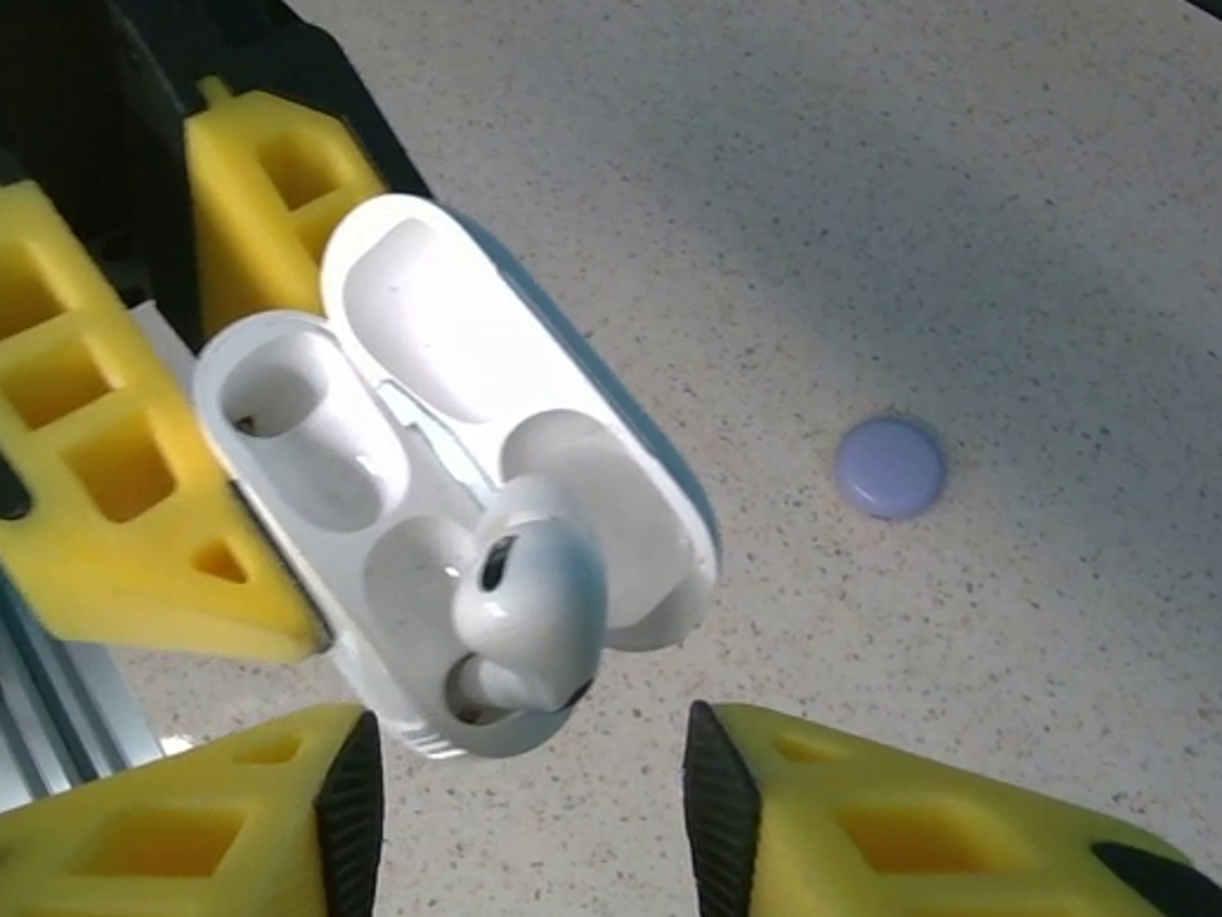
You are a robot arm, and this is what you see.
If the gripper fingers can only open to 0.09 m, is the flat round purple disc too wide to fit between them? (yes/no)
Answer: No.
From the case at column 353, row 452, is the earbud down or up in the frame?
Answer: Down.
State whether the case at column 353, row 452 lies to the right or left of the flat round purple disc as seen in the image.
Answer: Left.
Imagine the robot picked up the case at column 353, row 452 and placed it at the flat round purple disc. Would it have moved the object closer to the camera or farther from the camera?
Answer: Farther.
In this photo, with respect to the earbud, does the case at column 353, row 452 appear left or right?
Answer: Left.
